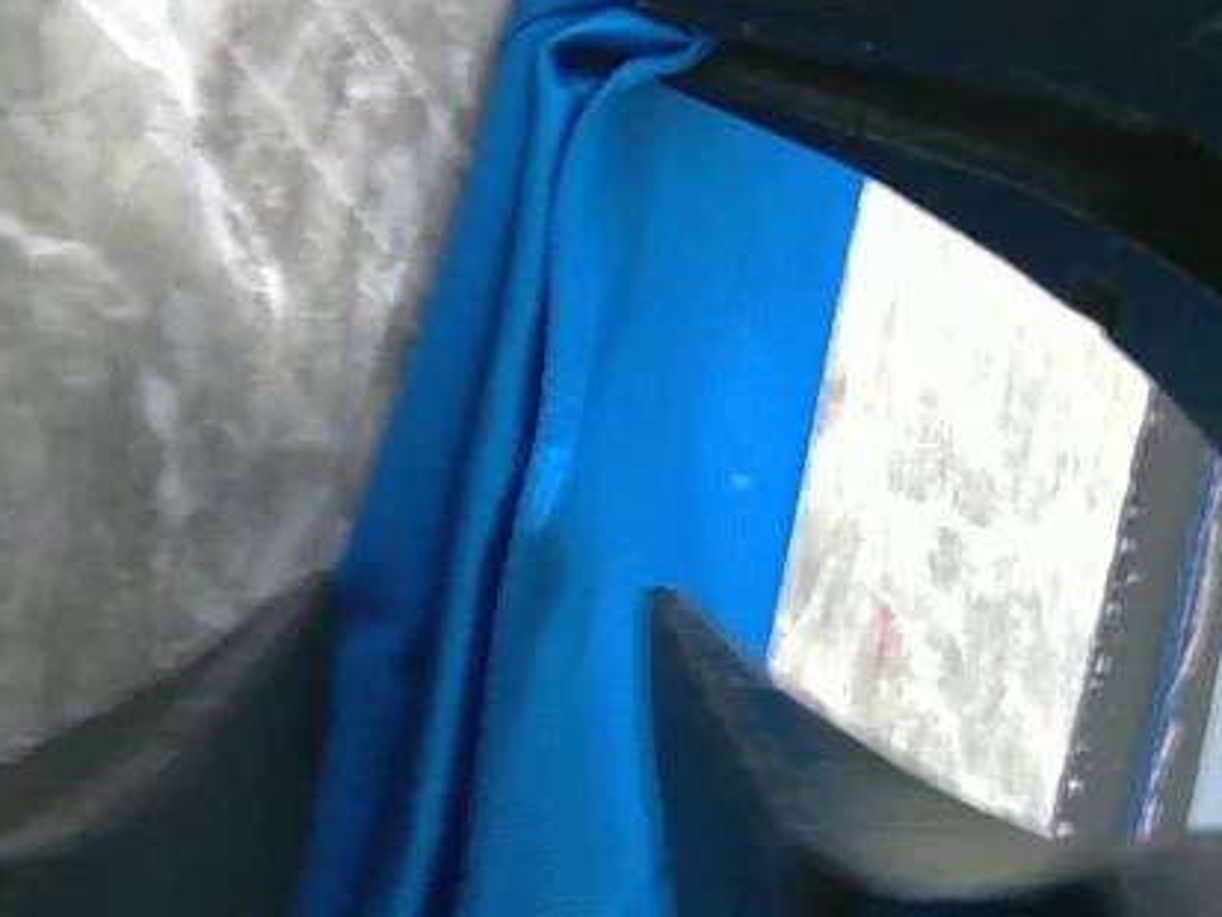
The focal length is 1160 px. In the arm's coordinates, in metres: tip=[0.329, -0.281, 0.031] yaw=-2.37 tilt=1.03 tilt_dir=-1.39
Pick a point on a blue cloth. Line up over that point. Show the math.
Blue cloth: pixel (611, 391)
Where the gripper would land: (422, 596)
Offset right in the picture ~ 0.036 m
Offset up in the picture ~ 0.028 m
Picture right, in the arm's axes = (cos(yaw), sin(yaw)) = (cos(-2.37), sin(-2.37)) = (-0.717, -0.697)
Picture up, in the arm's axes = (-sin(yaw), cos(yaw)) = (0.697, -0.717)
Move = offset right * picture right + offset up * picture up = 0.036 * (-0.717, -0.697) + 0.028 * (0.697, -0.717) = (-0.006, -0.045) m
Target = tip + move = (0.329, -0.281) + (-0.006, -0.045) = (0.323, -0.326) m
Length of the move = sqrt((-0.006)**2 + (-0.045)**2) = 0.045 m
Lined up already (within 0.02 m)? 0.045 >= 0.02, so no
